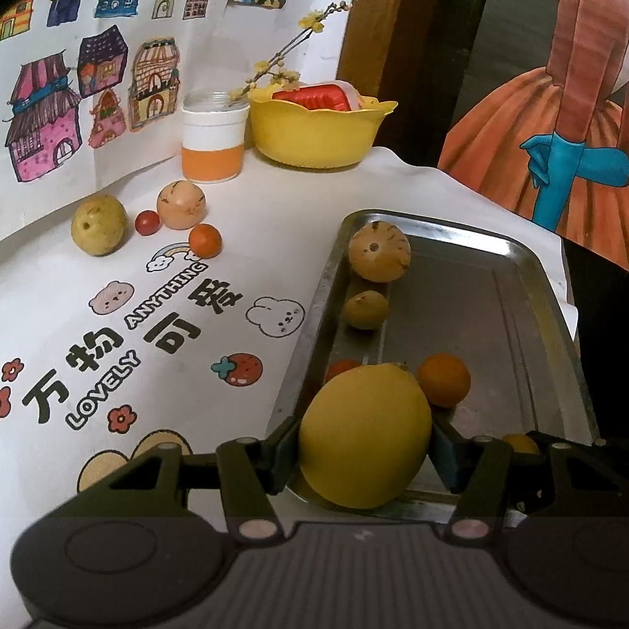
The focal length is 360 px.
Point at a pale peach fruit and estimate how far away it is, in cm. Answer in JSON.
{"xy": [181, 204], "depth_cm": 27.8}
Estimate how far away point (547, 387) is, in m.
0.241
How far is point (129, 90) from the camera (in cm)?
24.1
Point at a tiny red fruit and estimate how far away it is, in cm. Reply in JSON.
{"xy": [147, 223], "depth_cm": 27.9}
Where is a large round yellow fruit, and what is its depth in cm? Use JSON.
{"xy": [365, 437], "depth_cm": 12.3}
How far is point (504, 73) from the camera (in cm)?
54.8
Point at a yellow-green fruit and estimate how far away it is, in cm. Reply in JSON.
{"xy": [98, 226], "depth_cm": 22.6}
